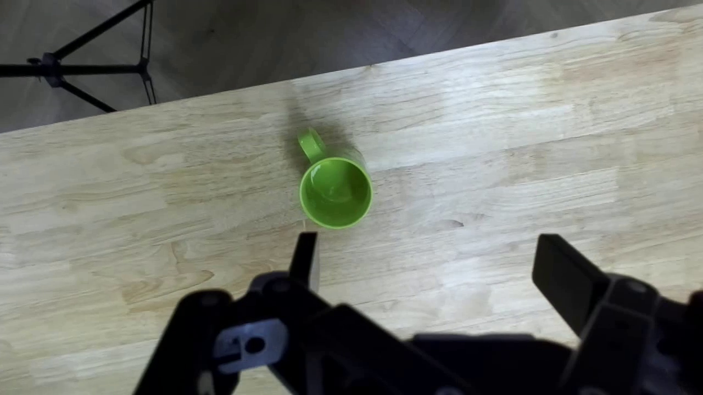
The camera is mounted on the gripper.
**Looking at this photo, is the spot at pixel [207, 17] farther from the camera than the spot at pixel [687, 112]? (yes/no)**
Yes

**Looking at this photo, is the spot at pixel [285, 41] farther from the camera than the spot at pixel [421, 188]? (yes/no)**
Yes

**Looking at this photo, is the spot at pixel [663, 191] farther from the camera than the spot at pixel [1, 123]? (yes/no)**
No

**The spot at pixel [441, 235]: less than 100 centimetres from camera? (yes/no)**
Yes

